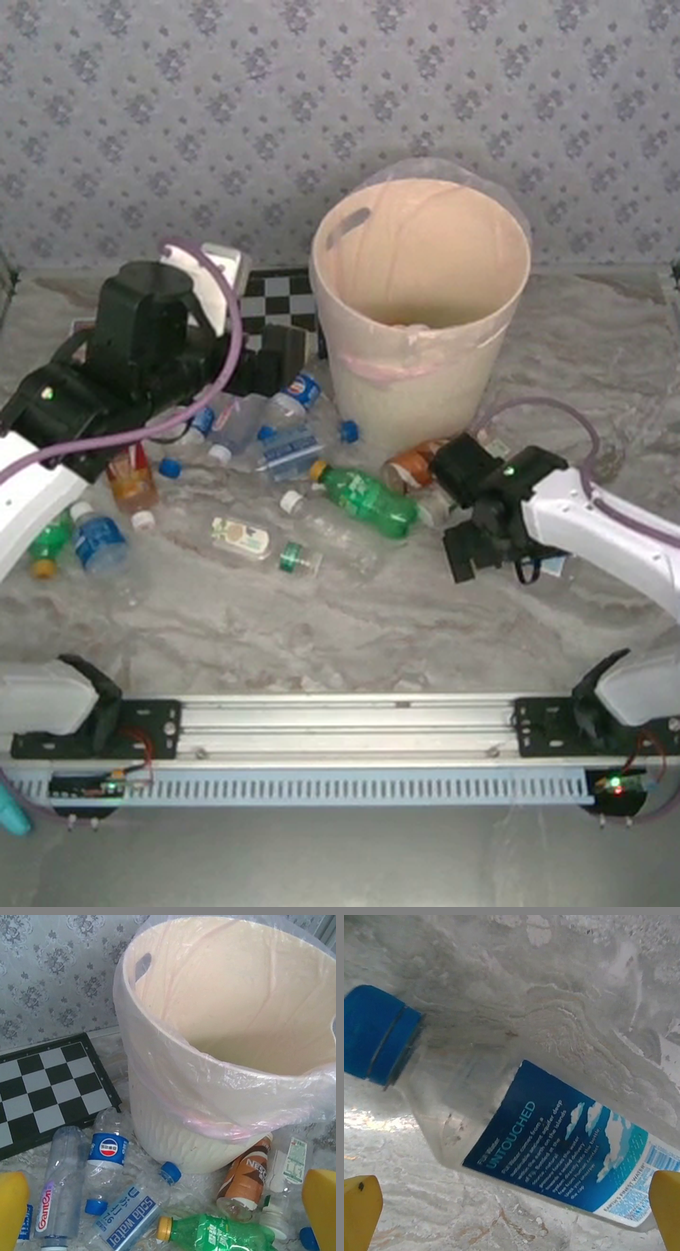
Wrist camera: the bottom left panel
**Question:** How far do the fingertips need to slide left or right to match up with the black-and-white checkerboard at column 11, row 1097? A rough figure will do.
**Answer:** 253 mm to the left or so.

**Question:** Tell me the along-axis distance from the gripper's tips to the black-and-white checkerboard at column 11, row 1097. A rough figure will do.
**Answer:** Roughly 326 mm ahead of the tips.

